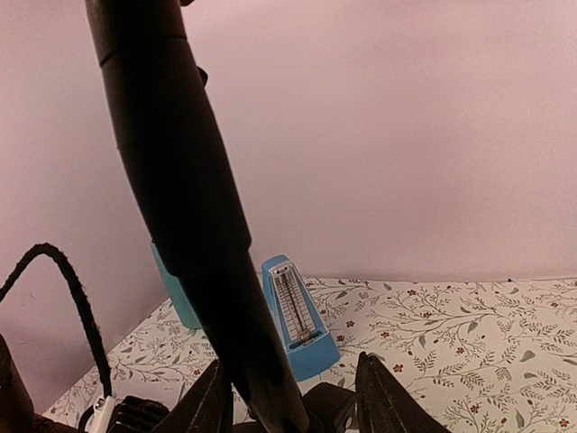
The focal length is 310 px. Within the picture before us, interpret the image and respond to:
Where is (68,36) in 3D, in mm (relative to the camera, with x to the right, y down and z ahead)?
(-573, -462, 560)

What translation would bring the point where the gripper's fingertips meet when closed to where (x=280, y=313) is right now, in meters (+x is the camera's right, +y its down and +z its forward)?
(-0.014, 0.093, 0.343)

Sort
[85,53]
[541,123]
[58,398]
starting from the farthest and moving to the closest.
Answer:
[85,53], [58,398], [541,123]

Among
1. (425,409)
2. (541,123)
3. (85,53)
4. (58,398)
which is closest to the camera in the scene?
(425,409)

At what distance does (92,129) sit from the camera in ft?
2.16

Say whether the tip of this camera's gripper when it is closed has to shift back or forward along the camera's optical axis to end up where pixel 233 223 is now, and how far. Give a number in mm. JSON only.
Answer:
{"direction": "back", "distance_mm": 32}

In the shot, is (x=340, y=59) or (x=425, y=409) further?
(x=340, y=59)

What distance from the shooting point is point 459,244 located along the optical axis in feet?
1.81

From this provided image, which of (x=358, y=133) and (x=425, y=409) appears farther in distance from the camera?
(x=358, y=133)

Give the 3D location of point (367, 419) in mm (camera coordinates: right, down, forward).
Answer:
(23, 61, 76)

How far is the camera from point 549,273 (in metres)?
0.48

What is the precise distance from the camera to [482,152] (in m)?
0.47

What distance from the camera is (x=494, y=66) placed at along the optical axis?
0.40m

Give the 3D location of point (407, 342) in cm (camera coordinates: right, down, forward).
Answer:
(20.2, 21.7, 46.6)

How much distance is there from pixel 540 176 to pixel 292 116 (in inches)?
19.57

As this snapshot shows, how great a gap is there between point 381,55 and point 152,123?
532 millimetres

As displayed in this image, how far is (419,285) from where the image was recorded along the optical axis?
0.59 meters

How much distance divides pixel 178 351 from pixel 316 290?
332mm

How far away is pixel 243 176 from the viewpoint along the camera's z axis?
0.70 metres

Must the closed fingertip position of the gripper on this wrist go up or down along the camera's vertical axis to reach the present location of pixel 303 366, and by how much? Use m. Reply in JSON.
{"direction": "down", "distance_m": 0.187}

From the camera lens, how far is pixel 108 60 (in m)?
0.05

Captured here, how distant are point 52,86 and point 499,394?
3.480 feet

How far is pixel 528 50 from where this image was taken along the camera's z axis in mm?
354

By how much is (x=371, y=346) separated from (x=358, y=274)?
0.22 meters

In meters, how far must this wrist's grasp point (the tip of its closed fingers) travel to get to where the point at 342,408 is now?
0.05

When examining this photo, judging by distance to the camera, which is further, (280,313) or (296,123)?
(296,123)

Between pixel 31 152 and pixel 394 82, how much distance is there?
76.8 cm
